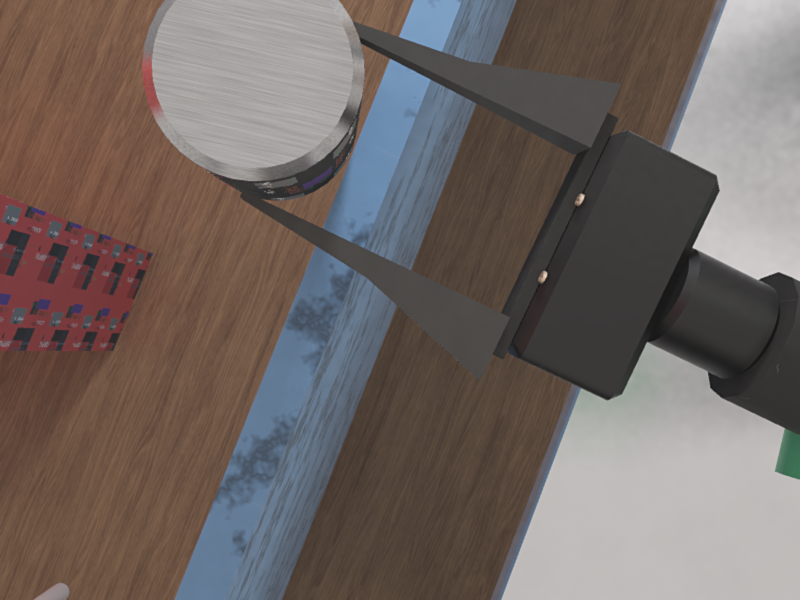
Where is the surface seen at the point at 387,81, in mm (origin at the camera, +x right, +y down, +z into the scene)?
(-6, -96, 372)

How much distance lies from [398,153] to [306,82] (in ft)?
0.312

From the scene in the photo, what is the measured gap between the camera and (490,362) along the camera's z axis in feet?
4.387

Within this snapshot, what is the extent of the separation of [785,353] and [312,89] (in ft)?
0.672

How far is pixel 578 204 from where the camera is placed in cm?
33.4

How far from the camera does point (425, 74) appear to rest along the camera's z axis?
0.341 metres

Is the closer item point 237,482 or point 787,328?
point 787,328

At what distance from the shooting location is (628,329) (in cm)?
33.6

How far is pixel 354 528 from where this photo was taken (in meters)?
1.322

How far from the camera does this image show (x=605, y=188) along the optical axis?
0.332 meters

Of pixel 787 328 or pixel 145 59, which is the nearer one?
pixel 145 59

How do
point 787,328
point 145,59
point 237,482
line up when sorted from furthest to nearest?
1. point 237,482
2. point 787,328
3. point 145,59

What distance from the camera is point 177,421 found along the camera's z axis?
133.2cm

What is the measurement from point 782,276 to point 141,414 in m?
1.150

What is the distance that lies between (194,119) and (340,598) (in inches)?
45.77

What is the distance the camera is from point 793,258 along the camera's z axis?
663mm

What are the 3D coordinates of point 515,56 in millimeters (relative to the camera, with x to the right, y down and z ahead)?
(187, -394, 1366)

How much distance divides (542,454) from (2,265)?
82.8 cm

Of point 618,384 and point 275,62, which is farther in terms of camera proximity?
point 618,384

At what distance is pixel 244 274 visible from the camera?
1.346 meters

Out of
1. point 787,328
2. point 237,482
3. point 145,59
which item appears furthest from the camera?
point 237,482

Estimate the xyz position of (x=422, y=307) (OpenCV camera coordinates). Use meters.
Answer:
(0.009, 0.003, 0.334)

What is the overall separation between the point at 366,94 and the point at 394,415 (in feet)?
1.697
